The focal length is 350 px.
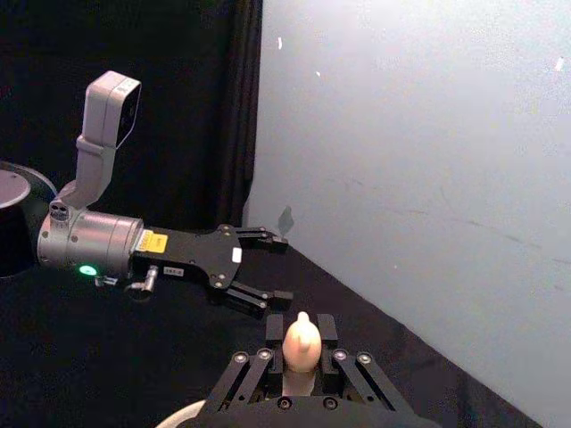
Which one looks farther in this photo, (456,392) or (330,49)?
(330,49)

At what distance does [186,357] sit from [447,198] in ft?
1.24

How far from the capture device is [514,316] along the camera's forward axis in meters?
0.39

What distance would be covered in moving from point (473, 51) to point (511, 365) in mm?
372

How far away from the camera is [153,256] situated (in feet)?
1.03

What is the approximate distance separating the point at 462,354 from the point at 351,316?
0.15 meters

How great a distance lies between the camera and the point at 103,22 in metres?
0.80

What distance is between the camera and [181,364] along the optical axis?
37.7 centimetres

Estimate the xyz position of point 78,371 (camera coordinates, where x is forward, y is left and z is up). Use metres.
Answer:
(0.346, 0.204, -0.156)

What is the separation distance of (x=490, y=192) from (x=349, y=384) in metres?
0.37

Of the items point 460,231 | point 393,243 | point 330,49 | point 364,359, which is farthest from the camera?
point 330,49

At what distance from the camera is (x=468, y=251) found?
435 mm

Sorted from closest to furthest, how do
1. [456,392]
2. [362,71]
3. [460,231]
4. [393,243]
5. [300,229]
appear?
[456,392] → [460,231] → [393,243] → [362,71] → [300,229]

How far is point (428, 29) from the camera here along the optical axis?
0.48 meters

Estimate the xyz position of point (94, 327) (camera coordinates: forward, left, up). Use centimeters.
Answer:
(41.6, 22.6, -13.6)

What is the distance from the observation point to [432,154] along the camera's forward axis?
48.0cm

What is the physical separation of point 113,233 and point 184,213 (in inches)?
27.76

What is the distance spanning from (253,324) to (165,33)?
0.75m

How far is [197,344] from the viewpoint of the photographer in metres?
0.41

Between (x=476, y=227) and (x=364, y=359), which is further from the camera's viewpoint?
(x=476, y=227)

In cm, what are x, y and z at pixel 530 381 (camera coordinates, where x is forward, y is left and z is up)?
(37.5, -26.6, -18.0)

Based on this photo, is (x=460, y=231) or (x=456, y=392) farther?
(x=460, y=231)

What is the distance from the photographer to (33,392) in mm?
314
